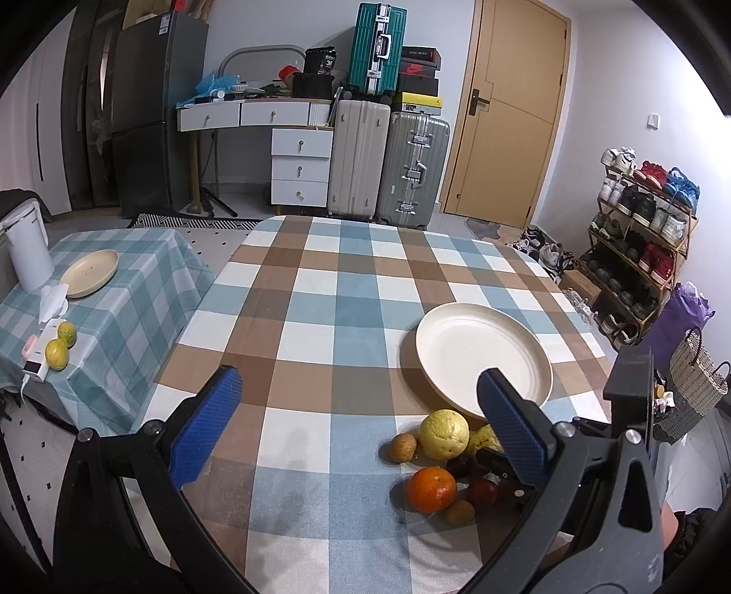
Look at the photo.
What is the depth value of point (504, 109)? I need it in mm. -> Approximately 1695 mm
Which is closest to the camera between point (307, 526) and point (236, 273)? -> Point (307, 526)
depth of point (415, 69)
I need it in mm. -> Approximately 1303 mm
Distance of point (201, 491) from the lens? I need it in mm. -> Approximately 167 mm
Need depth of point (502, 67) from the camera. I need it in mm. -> Approximately 1471 mm
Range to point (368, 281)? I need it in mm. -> Approximately 457 mm
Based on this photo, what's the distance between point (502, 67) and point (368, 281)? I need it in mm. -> Approximately 2287 mm
